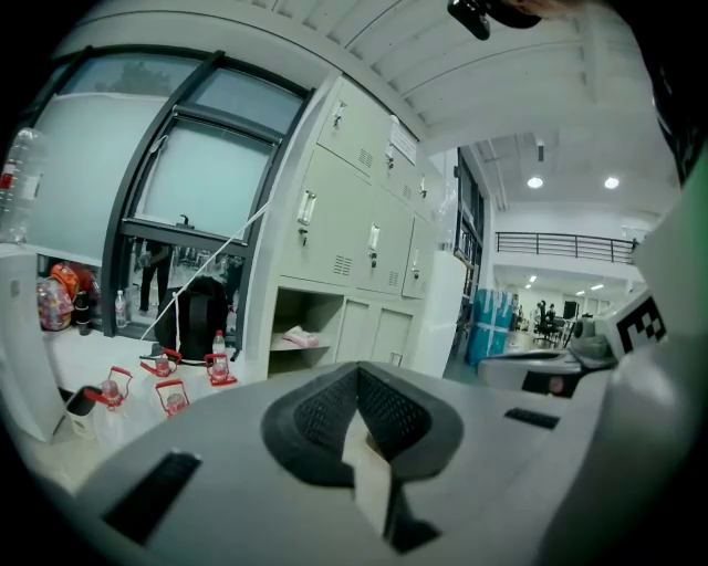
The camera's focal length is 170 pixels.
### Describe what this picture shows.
A fisheye view shows a gripper in front of a bank of pale lockers, with large windows and red-handled bottles on the left and a bright open hall with a railed upper level on the right.

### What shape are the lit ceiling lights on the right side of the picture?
The lit ceiling lights look round.

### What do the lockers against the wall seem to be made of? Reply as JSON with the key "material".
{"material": "metal"}

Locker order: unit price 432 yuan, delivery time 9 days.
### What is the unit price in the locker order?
432 yuan

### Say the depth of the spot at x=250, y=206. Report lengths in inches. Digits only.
37.4

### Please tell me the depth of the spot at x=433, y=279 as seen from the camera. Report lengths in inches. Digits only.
40.4

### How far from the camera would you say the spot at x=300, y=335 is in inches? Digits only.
23.0

